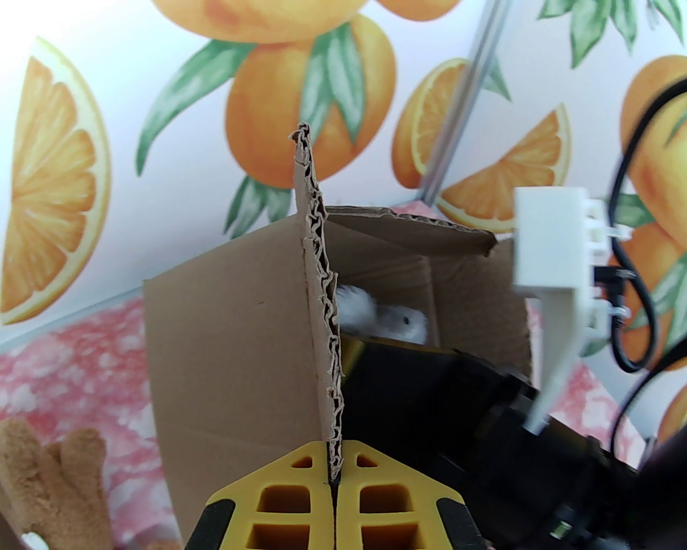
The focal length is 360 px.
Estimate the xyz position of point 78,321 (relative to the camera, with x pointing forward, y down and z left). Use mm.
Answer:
(387, 60, 343)

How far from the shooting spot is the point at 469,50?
51.1 cm

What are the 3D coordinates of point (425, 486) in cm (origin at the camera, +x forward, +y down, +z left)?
(6.5, 4.4, -1.9)

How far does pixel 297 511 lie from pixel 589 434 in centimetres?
56.9

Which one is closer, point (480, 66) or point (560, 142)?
point (560, 142)

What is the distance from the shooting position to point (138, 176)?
356mm

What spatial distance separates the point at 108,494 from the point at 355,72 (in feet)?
1.945

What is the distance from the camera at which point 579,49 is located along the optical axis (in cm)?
37.0

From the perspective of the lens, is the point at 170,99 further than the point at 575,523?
Yes

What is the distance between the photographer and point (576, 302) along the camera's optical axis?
105mm

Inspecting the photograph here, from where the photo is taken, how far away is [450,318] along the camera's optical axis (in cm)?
22.9

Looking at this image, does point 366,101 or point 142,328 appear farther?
point 366,101

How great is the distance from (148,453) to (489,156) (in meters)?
0.709

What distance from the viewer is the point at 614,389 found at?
49.5 cm

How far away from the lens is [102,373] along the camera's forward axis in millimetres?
352

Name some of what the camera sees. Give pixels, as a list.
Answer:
- express box (231,343)
- brown plush toy (48,483)

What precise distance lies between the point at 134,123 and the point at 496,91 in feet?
1.903

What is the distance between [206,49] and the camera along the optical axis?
11.74 inches
